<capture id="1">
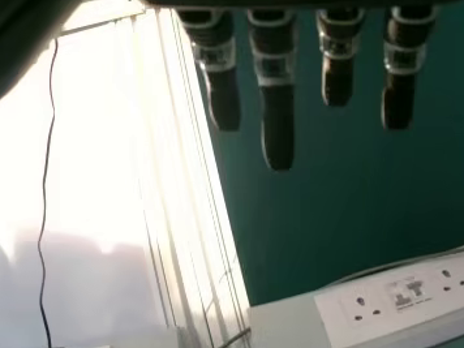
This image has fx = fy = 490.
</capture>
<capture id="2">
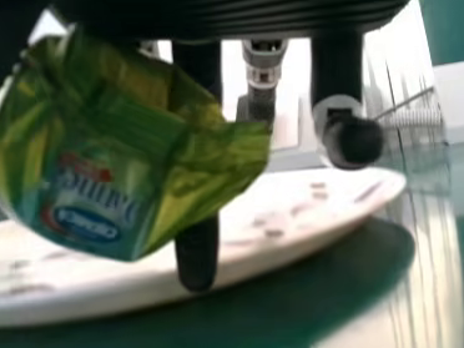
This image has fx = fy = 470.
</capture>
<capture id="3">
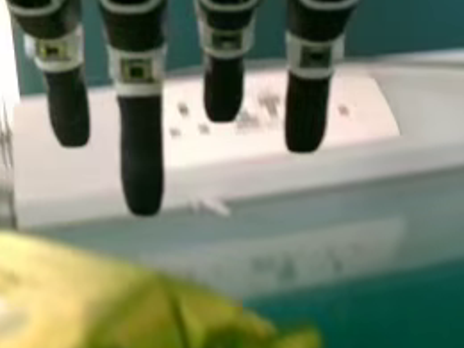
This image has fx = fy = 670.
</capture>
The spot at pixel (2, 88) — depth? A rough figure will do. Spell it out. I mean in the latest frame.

five hundred sixty-eight millimetres

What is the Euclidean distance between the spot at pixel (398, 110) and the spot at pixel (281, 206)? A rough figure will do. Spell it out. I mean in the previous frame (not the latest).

three hundred sixty-four millimetres

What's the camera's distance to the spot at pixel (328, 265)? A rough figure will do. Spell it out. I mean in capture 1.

six hundred fifty-two millimetres

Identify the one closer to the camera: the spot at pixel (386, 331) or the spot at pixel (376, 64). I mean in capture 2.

the spot at pixel (386, 331)

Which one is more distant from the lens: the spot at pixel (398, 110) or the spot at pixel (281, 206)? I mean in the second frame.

the spot at pixel (398, 110)

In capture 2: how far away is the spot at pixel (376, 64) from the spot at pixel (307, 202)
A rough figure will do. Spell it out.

four hundred thirteen millimetres

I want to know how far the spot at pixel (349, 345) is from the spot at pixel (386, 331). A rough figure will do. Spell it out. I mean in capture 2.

thirteen millimetres

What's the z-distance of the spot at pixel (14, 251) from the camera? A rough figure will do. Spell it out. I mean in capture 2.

three hundred millimetres

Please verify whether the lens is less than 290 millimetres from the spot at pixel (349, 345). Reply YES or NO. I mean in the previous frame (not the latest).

YES

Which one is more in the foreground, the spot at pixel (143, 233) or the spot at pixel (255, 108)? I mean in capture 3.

the spot at pixel (143, 233)

